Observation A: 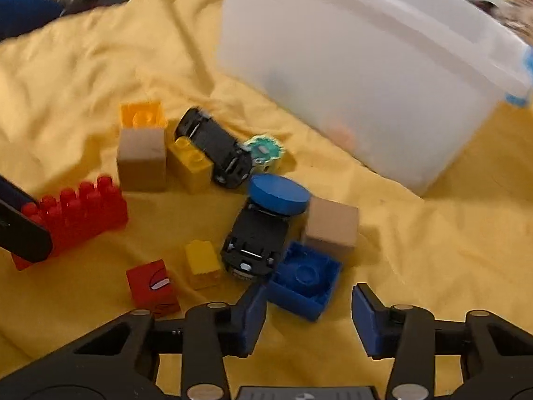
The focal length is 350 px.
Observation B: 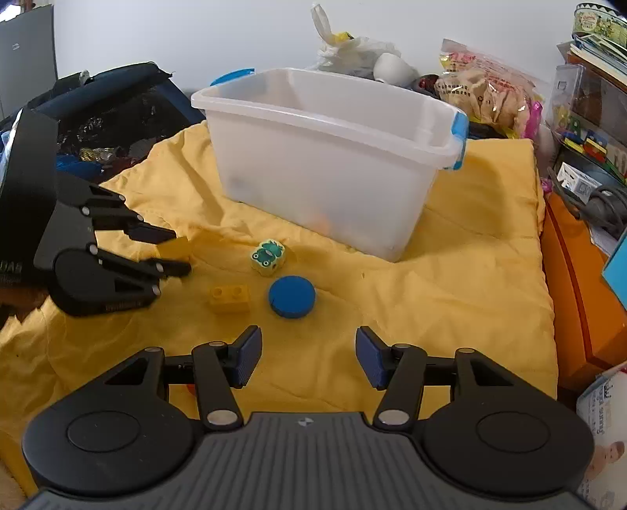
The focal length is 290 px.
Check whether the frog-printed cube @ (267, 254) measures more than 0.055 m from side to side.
nope
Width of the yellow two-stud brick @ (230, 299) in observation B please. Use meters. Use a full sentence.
The width of the yellow two-stud brick @ (230, 299) in observation B is 0.022 m.
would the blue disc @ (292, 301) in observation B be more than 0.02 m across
yep
